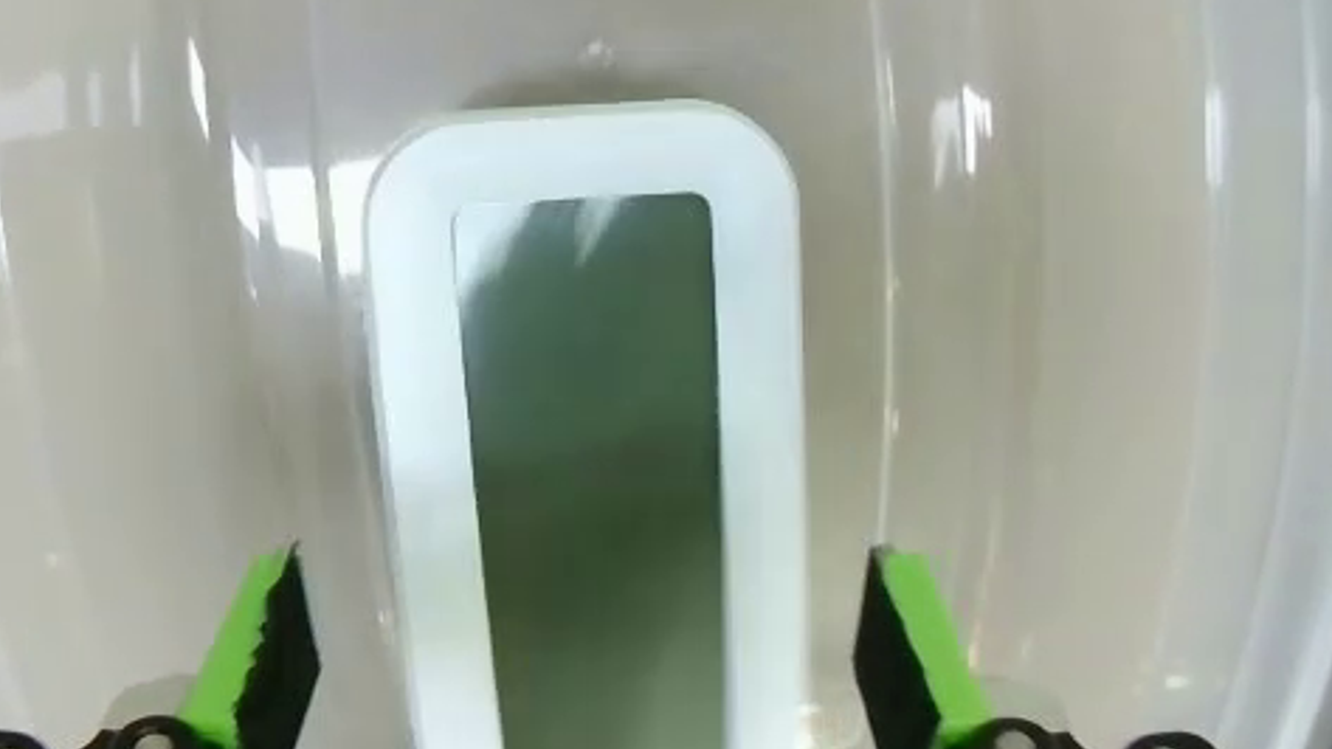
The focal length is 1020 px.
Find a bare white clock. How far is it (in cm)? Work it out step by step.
Position in the image: (589, 491)
Endpoints: (387, 500), (803, 485)
Apparent span = sqrt((803 - 387)**2 + (500 - 485)**2) = 416 px
Actual span ~ 7.0 cm
Distance = focal length * actual span / apparent span = 1020 * 7.0 / 416 = 17.2 cm
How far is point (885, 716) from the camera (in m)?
0.114
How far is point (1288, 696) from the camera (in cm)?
12.4
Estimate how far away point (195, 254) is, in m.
0.214
